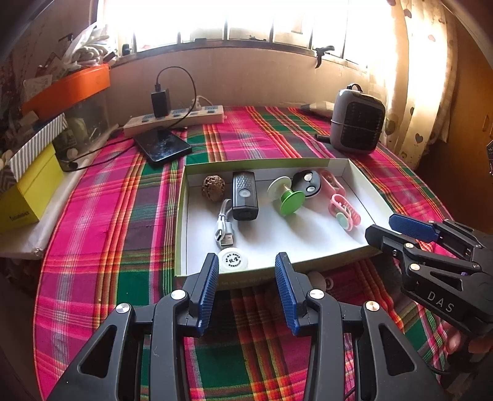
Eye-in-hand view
Which side of the phone near (163, 143) do I nudge, right or left, so it ends up closer to the middle of the image? left
To hide the grey fan heater near (357, 122), which half of the photo should you cover, the right or left? right
After rotating the image 180 degrees, does the phone near (163, 143) appear to the left of the green spool near (287, 197)? no
